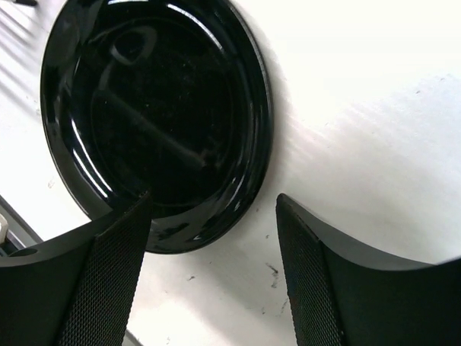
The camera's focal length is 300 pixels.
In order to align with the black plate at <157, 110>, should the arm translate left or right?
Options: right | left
left
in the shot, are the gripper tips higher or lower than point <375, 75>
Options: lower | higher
lower
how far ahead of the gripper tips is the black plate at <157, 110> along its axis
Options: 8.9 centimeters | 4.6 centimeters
4.6 centimeters
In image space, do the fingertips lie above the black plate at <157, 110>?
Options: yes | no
no
